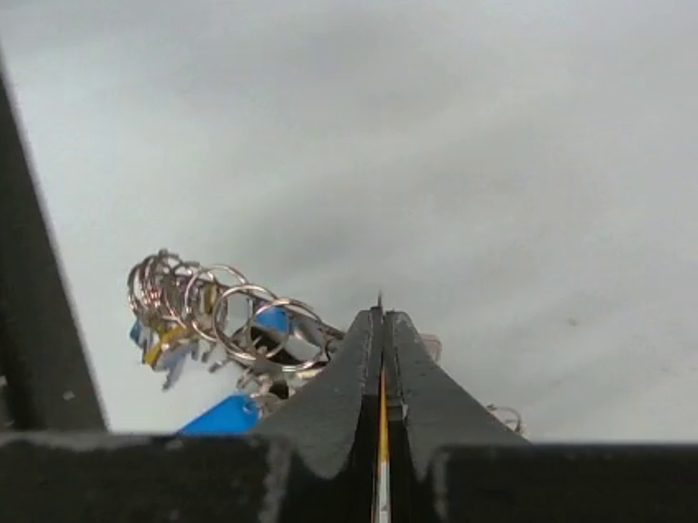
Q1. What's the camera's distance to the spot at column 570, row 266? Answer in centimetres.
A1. About 36.9 cm

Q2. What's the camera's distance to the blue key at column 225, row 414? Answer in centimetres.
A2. About 33.5 cm

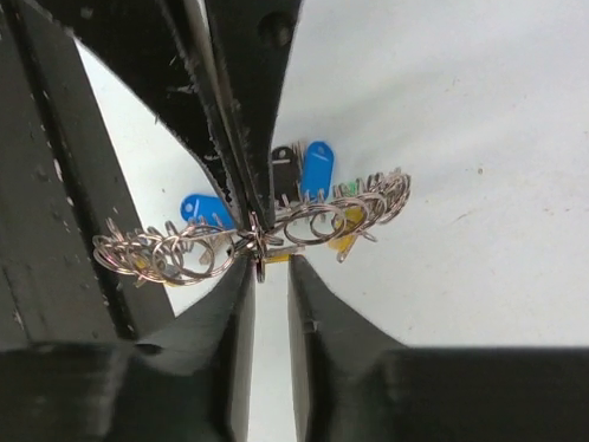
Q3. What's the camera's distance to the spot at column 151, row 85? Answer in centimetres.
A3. About 9.8 cm

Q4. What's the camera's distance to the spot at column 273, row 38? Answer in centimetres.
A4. About 9.2 cm

